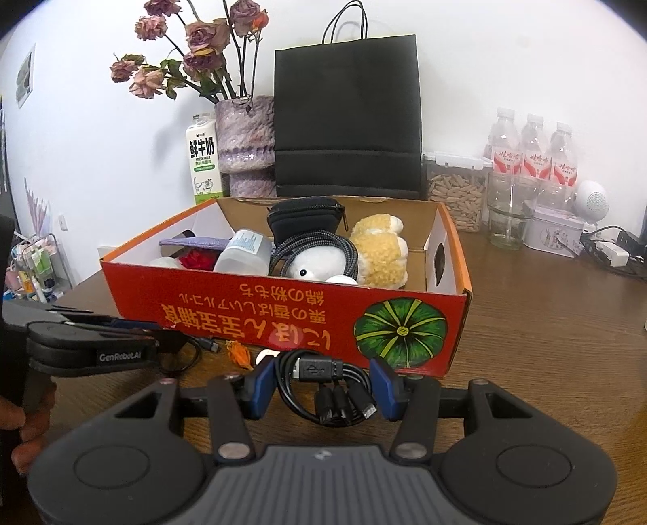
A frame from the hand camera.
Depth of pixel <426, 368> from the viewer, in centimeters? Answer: 20cm.
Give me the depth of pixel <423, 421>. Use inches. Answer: 3in.
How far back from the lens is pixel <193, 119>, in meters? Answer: 0.55m.
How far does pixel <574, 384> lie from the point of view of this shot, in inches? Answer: 7in.
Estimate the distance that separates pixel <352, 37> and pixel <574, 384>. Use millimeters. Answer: 650mm.
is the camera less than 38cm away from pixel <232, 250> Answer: Yes.
